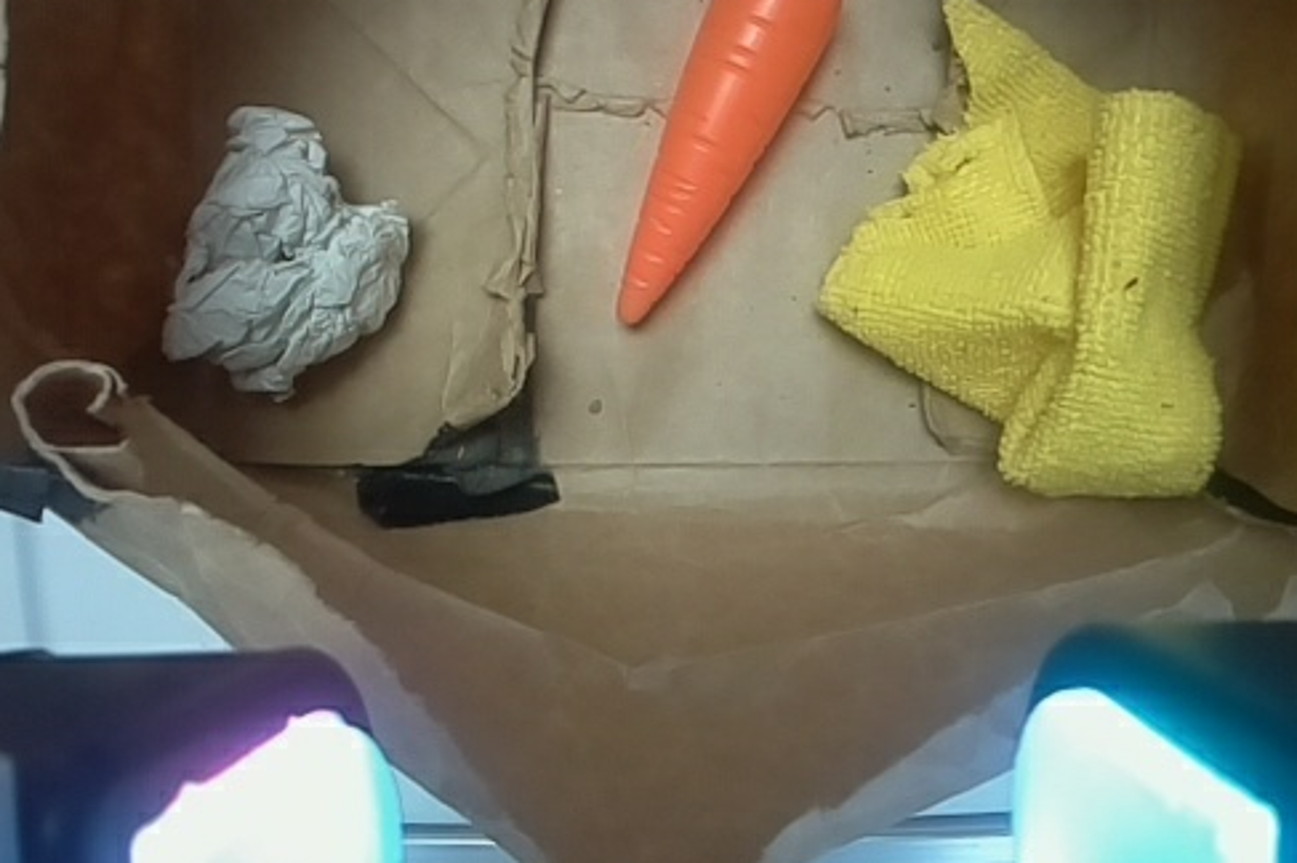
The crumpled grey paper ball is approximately 49 millimetres in width.
